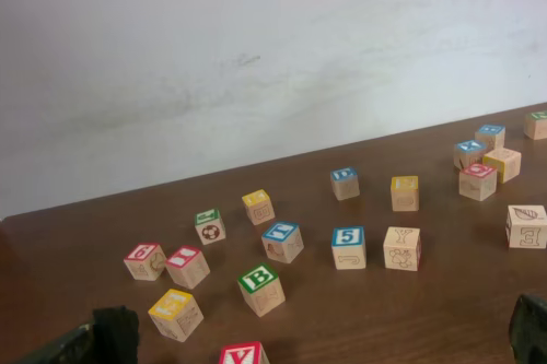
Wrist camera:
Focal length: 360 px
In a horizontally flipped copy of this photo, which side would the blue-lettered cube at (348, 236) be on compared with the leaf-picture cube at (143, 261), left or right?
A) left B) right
A
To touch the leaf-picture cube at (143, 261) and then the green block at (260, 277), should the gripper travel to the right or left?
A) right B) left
A
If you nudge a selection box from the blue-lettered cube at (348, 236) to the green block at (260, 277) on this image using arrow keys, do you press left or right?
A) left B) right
A
